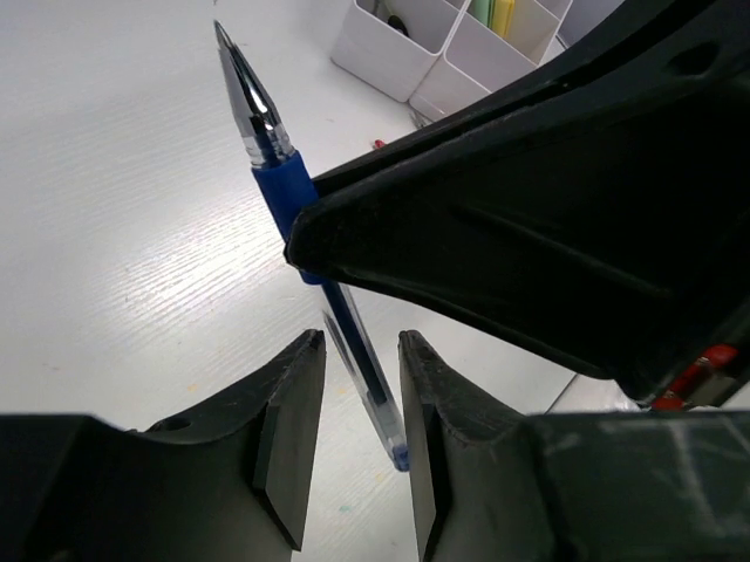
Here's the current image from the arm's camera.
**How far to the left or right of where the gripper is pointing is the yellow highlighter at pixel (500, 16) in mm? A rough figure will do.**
For the yellow highlighter at pixel (500, 16): 129mm to the right.

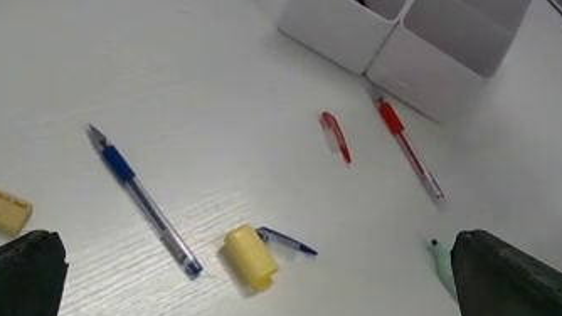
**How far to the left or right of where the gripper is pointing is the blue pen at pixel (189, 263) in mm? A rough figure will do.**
For the blue pen at pixel (189, 263): 56mm to the left.

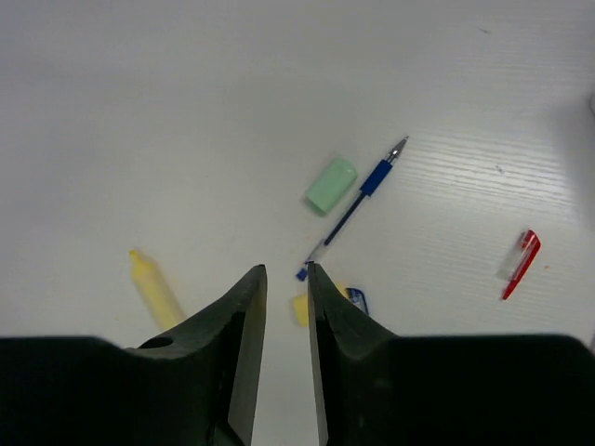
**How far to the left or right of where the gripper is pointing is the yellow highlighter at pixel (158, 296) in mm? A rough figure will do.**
For the yellow highlighter at pixel (158, 296): 116mm to the left.

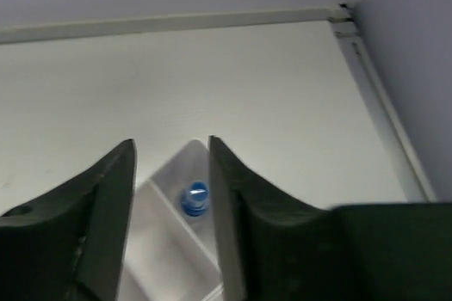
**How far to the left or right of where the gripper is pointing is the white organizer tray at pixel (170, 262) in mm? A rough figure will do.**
For the white organizer tray at pixel (170, 262): 7mm to the left.

